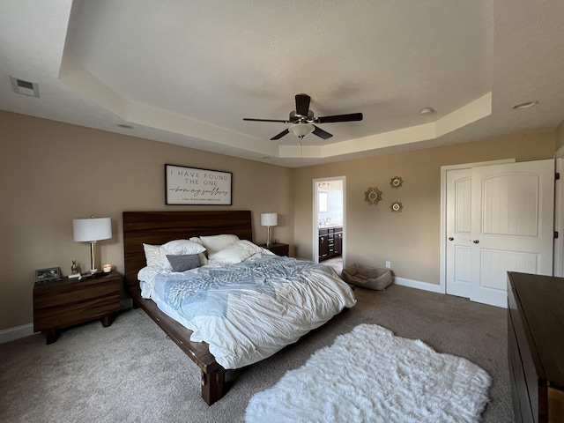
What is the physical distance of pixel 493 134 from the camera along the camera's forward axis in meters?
3.27

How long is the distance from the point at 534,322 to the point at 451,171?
3.46 m

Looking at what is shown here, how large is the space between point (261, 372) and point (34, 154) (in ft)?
11.2

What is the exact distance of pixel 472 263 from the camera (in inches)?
141

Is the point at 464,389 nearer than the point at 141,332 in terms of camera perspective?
Yes

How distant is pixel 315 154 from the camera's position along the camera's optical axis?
477 centimetres

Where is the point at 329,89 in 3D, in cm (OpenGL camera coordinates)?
(50, 131, -250)

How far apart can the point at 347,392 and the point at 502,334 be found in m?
2.14

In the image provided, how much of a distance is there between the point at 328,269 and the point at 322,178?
2.83m

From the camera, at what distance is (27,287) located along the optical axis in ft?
8.70

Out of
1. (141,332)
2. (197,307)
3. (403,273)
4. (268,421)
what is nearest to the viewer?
(268,421)

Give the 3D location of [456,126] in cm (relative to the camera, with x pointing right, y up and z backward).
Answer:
(226, 110, -302)

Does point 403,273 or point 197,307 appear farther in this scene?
point 403,273

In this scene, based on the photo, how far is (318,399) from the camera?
5.49 feet

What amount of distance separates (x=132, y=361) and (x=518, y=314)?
291 centimetres

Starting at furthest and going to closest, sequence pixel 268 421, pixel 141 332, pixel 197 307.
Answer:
pixel 141 332, pixel 197 307, pixel 268 421

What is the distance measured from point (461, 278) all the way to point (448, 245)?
0.55m

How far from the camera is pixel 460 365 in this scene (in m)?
2.04

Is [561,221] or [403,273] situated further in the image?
[403,273]

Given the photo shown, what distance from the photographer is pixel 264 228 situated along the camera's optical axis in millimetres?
5262

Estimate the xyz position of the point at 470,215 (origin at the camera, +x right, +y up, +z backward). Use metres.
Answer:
(2.97, -0.06, -3.69)

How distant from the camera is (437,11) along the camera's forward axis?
149 centimetres

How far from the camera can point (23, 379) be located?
1.95 m
